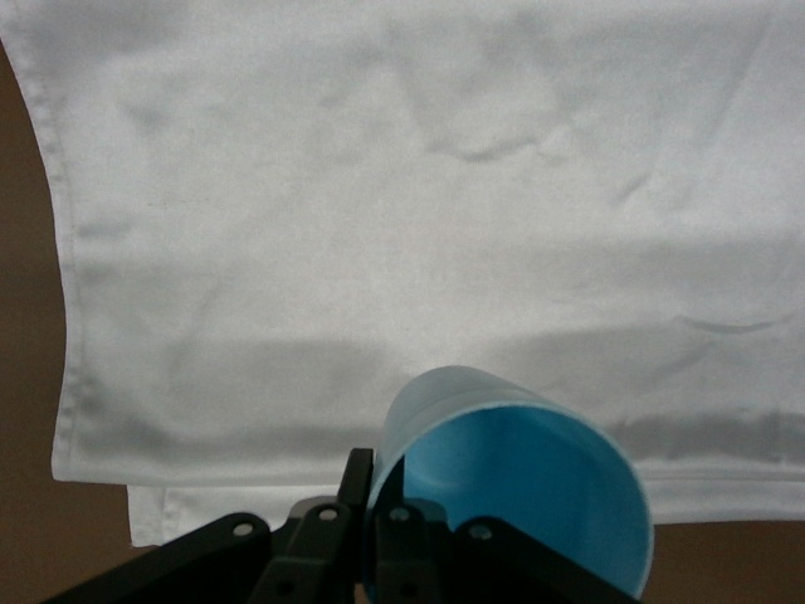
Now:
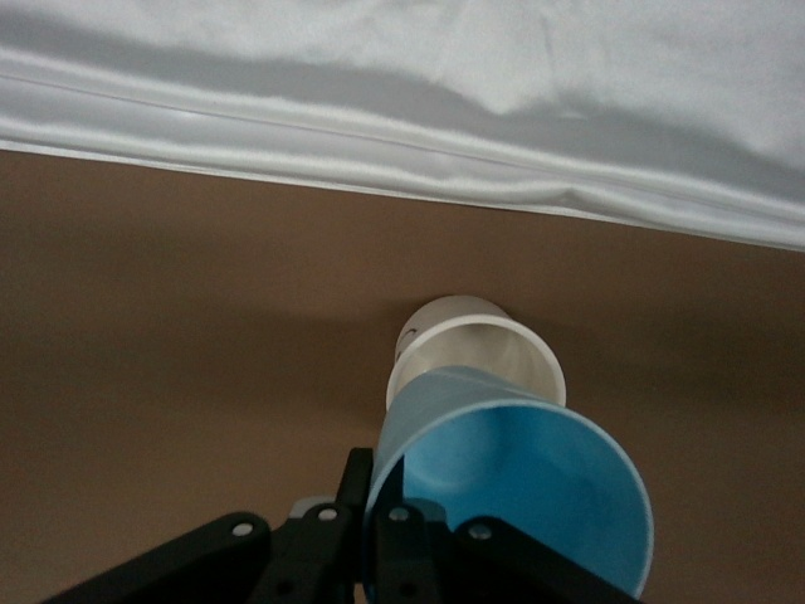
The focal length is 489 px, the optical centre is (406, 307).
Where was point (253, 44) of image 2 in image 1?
[602, 407]
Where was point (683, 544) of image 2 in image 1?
out of view
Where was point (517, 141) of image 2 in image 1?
out of view
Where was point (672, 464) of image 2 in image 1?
out of view
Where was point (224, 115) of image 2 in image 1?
hidden
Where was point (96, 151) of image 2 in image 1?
hidden
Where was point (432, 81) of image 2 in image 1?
[786, 410]
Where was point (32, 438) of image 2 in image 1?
out of view
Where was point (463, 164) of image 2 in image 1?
out of view
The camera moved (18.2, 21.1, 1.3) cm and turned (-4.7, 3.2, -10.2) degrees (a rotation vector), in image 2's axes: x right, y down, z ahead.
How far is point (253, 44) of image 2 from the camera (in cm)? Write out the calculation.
In image 1: (602, 407)
Lens distortion: small
Corrected for the turn = (602, 407) rotated by (4.7, -3.2, 10.2) degrees = (552, 394)
Disparity in y = 394 - 44 = 350 px
Pixels from centre = 394 - 307 = 87 px
Depth = (focal length * move down - pixels from centre * move ahead) / disparity = (489 * 21.1 - 87 * 1.3) / 350 = (10317.9 - 113.1) / 350 = 10204.8 / 350 = 29.2 cm
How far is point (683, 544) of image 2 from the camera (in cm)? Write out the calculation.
In image 1: out of view, so can't triangulate
Estimated depth ~ 36.9 cm
